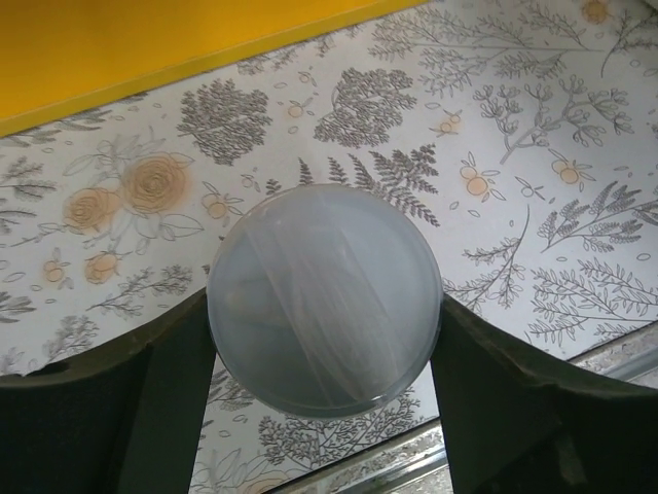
- point (x=413, y=150)/point (x=343, y=302) farther from lens: Point (x=413, y=150)
- point-to-point distance point (x=409, y=289)–point (x=457, y=387): 3.0 cm
- sensor-to-point (x=457, y=387) distance: 11.0 cm
